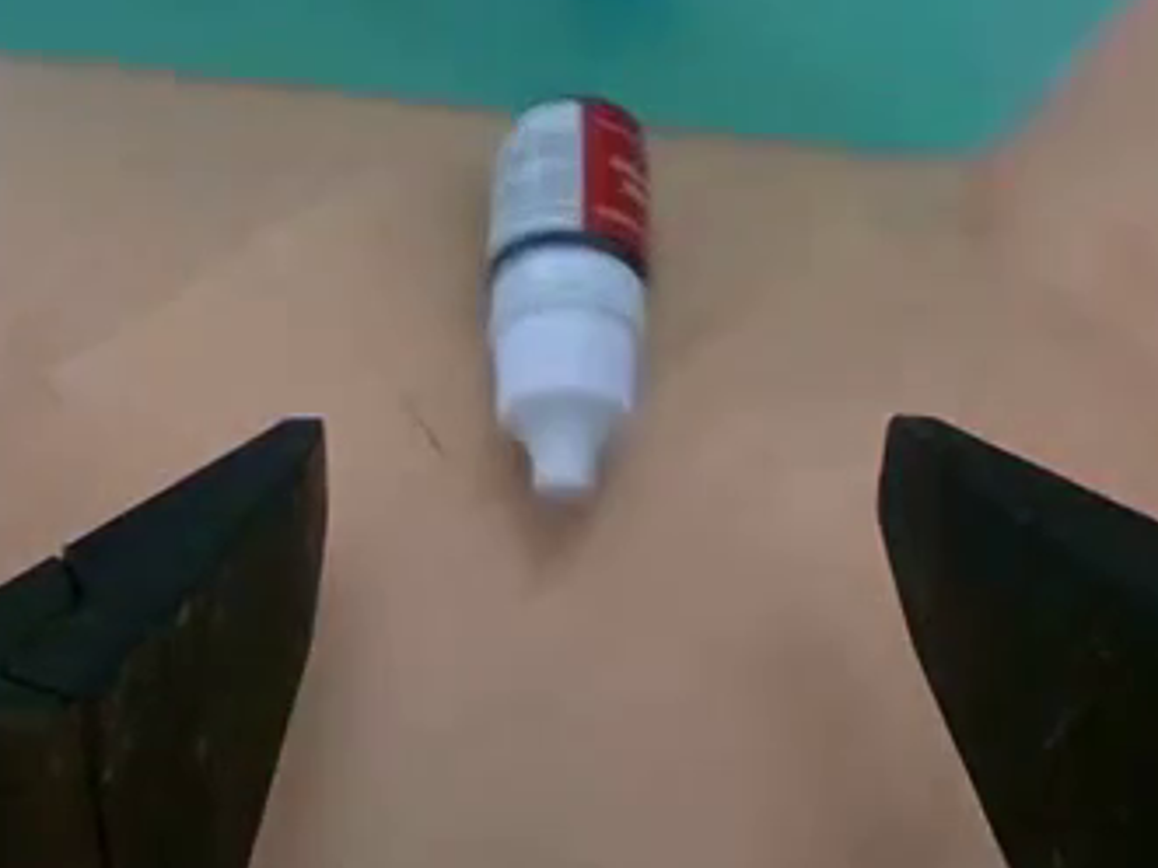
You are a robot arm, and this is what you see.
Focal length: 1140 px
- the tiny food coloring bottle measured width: 17 mm
